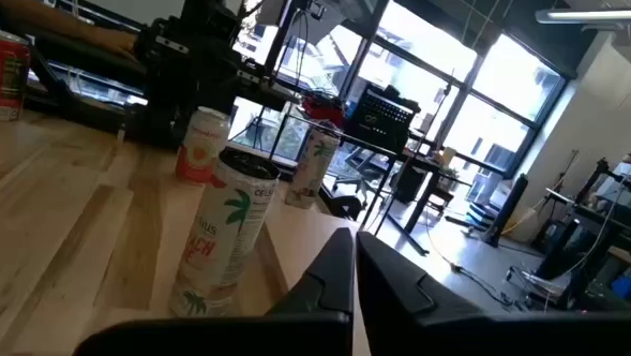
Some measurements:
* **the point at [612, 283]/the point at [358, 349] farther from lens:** point at [612, 283]
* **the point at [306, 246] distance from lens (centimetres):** 45.5
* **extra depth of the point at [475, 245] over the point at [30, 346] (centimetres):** 398.0
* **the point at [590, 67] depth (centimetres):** 430.4
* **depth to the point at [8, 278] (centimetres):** 29.0
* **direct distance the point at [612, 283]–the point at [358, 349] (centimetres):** 351.6
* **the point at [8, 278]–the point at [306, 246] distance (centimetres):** 29.2
